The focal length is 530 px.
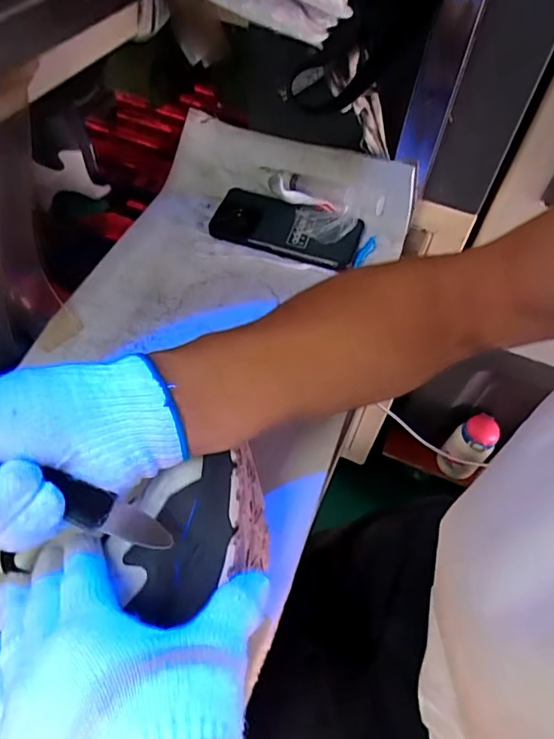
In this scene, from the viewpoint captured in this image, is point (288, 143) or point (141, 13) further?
point (288, 143)

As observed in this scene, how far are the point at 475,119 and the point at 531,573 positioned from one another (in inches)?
16.95

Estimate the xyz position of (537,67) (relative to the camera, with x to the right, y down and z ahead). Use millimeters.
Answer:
(237, -275, 472)

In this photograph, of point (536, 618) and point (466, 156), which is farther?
point (466, 156)

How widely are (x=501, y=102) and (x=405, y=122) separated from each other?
0.295ft

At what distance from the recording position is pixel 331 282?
0.370 m

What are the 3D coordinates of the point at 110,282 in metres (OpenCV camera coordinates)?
(-0.171, -0.090, 0.543)

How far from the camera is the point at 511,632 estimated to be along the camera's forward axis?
0.960 ft

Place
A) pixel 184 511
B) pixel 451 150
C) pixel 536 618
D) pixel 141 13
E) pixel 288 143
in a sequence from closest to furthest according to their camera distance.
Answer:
pixel 536 618 < pixel 184 511 < pixel 141 13 < pixel 451 150 < pixel 288 143

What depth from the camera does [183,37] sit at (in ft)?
1.738

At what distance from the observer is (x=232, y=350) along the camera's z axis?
12.78 inches

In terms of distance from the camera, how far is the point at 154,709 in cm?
23.0

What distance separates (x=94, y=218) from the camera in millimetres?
660

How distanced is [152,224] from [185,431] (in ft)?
1.213

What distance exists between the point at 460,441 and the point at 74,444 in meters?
0.922

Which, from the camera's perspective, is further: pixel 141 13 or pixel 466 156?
pixel 466 156

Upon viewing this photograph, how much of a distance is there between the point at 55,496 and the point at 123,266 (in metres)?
0.344

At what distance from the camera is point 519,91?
0.490 metres

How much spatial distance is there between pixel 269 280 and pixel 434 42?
26.4 cm

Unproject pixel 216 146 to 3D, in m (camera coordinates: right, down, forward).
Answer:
(-0.074, -0.272, 0.638)

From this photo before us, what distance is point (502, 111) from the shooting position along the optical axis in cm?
50.6

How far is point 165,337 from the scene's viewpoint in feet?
1.700

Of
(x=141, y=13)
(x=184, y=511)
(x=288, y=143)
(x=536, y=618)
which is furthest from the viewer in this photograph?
(x=288, y=143)
